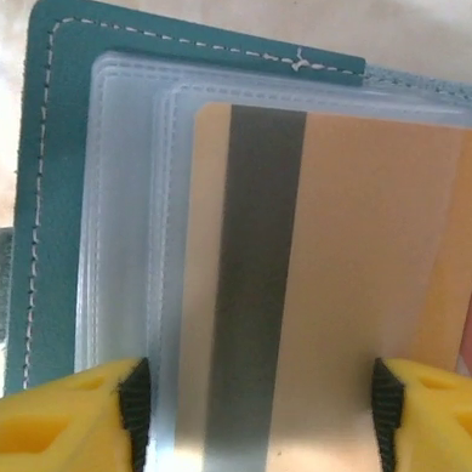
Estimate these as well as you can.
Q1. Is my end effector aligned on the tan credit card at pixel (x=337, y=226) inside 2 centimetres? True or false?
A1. False.

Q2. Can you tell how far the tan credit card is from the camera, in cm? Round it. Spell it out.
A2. Eight centimetres.

